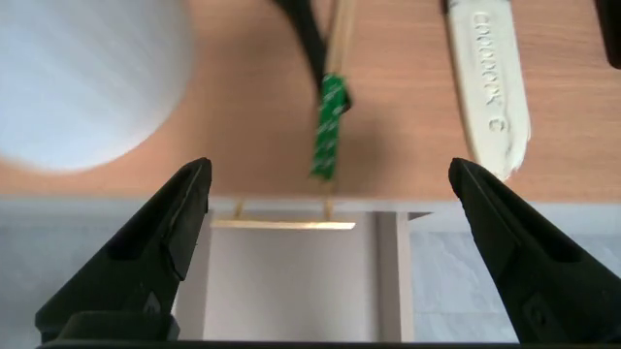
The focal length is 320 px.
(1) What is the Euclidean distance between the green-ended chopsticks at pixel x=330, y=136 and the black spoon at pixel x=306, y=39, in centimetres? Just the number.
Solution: 7.9
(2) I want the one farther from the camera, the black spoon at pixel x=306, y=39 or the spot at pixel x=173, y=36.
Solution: black spoon at pixel x=306, y=39
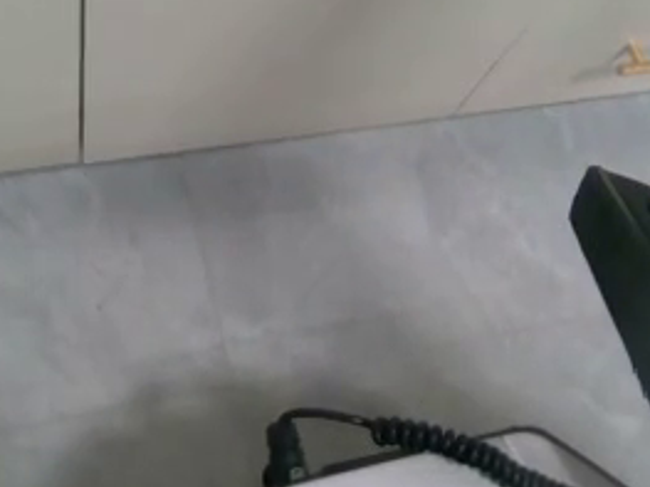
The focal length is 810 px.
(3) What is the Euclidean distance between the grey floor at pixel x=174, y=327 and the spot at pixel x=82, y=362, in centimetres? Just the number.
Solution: 9.9
